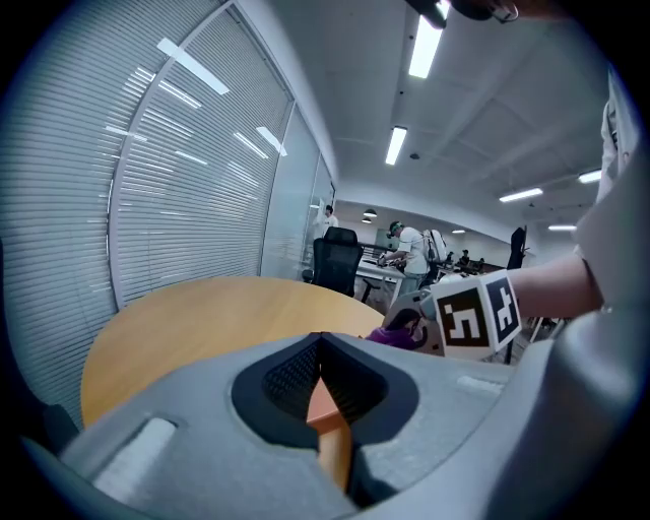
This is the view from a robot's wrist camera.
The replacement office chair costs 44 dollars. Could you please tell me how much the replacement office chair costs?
The replacement office chair costs 44 dollars.

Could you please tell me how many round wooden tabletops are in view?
There is one round wooden tabletop.

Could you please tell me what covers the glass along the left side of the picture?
Those are horizontal window blinds.

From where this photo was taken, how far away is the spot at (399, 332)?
22 cm or so.

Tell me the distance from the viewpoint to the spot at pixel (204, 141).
It's about 56 cm away.

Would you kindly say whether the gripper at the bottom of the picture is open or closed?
Closed on an object.

